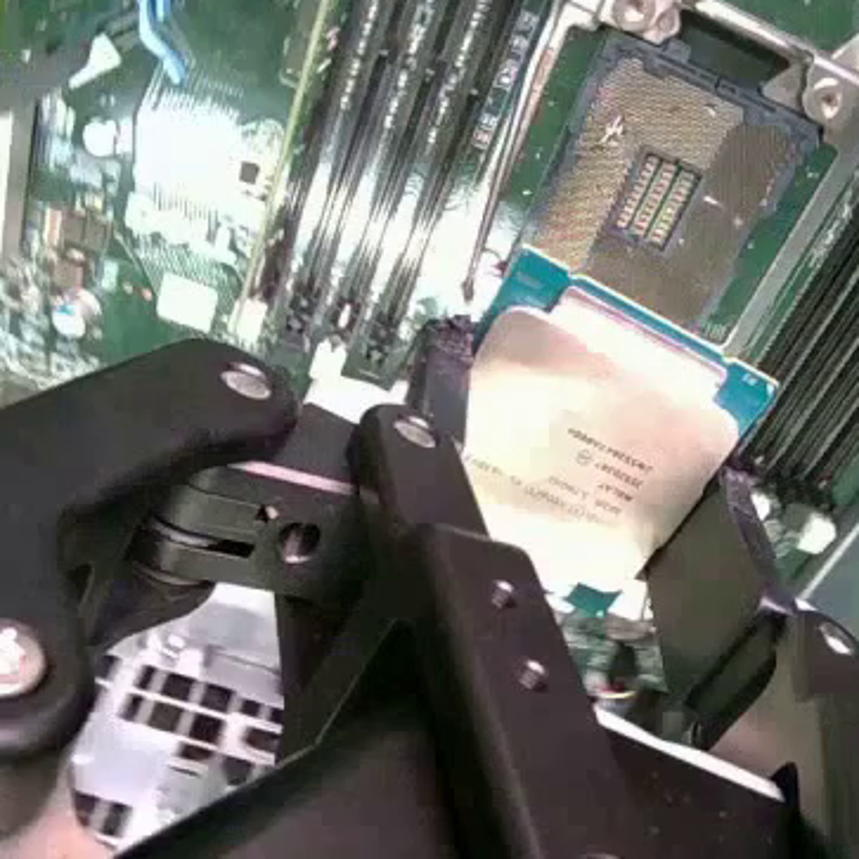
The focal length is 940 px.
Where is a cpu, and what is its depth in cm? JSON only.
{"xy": [571, 420], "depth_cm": 14.5}
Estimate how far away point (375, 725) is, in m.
0.077
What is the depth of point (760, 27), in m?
0.200
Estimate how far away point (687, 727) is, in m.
0.131
